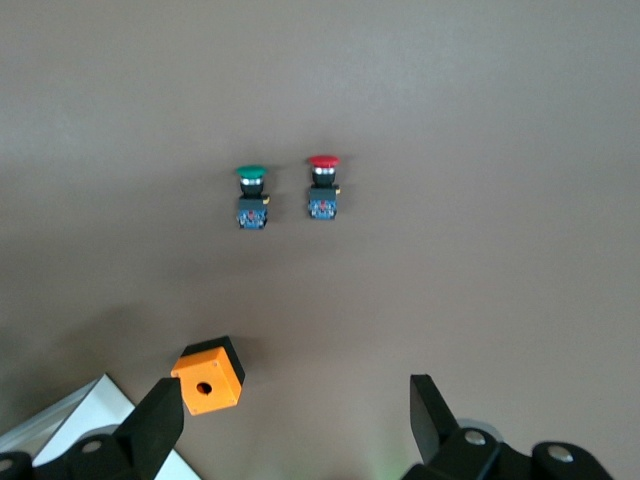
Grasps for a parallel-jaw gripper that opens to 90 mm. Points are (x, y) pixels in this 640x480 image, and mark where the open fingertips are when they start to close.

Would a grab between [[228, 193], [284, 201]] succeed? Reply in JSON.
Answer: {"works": true}

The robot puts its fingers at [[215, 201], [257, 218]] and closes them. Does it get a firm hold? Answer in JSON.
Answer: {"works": false, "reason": "finger_hits_object"}

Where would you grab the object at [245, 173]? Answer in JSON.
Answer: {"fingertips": [[234, 195], [277, 196]]}

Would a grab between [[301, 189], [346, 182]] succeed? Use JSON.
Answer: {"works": true}

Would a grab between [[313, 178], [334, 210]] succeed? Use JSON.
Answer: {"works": false, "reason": "too_narrow"}

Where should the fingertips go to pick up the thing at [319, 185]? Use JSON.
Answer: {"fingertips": [[303, 184], [346, 187]]}

